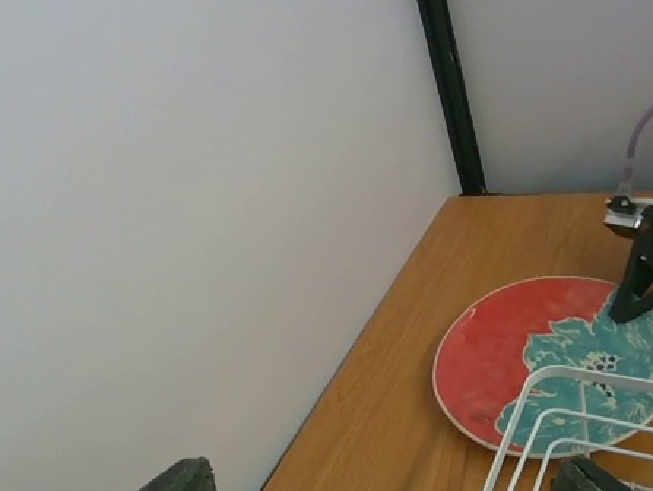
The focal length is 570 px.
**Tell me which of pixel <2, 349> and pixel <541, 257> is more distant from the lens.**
pixel <541, 257>

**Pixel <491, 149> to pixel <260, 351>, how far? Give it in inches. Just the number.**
20.2

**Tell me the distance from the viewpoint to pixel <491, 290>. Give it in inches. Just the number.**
25.8

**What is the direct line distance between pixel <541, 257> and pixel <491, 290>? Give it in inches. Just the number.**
3.0

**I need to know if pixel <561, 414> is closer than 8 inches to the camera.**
No.

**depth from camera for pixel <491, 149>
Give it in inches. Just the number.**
34.1

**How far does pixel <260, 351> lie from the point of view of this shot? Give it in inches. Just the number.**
21.4

